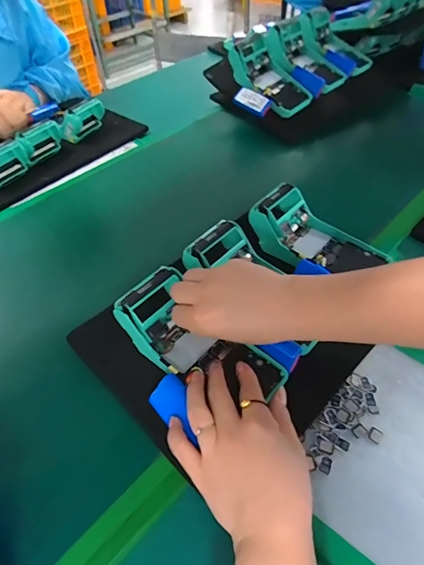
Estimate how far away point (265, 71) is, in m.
0.673
